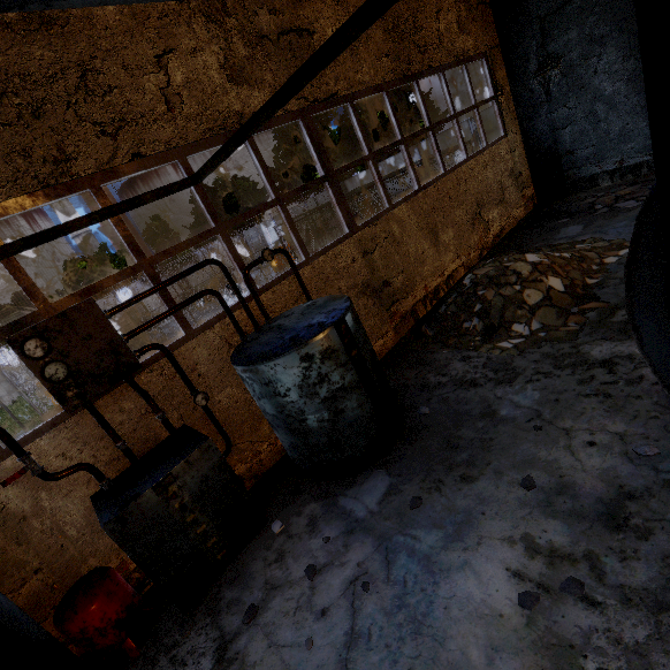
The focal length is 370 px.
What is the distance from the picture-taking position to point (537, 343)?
6177mm

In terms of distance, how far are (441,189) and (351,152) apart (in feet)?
47.5

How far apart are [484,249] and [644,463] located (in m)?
8.41

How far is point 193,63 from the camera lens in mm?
5589

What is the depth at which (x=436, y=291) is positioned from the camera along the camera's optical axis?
31.3 ft

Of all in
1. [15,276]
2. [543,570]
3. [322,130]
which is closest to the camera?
[543,570]

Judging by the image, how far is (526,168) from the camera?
13.0 meters

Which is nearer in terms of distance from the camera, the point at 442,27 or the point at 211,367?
the point at 211,367

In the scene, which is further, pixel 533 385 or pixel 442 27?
pixel 442 27

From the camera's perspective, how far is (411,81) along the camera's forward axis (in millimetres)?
9030

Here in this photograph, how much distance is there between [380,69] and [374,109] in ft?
50.2

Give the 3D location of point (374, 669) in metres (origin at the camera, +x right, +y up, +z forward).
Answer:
(0.34, -2.88, 3.14)

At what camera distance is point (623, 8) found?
32.2 feet

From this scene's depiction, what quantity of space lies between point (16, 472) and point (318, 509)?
3.50 m

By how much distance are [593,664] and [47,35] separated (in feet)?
27.0

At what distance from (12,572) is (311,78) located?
610cm

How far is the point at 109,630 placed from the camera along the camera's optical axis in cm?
399

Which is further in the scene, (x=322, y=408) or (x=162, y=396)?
(x=162, y=396)

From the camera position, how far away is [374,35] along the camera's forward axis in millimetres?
8154

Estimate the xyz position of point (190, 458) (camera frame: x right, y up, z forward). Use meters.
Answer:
(-1.78, -1.53, 4.48)

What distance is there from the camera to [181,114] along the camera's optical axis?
5.46 m

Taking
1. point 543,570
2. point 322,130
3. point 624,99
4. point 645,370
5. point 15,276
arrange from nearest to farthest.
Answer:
1. point 543,570
2. point 15,276
3. point 645,370
4. point 624,99
5. point 322,130

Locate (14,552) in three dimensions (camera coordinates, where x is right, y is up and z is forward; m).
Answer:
(-3.72, -2.52, 4.16)
